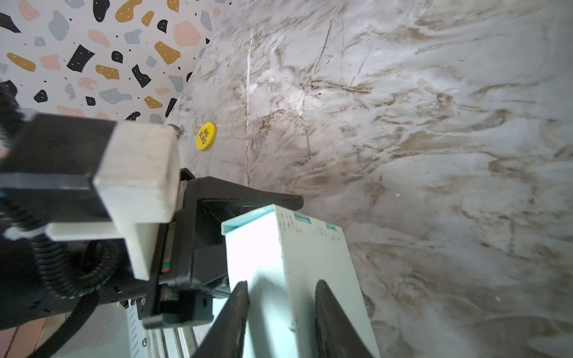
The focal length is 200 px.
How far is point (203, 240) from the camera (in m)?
0.14
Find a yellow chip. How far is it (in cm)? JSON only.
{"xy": [205, 136], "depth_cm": 35.4}
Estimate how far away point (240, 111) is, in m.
0.32
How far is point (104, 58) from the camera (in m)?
0.44
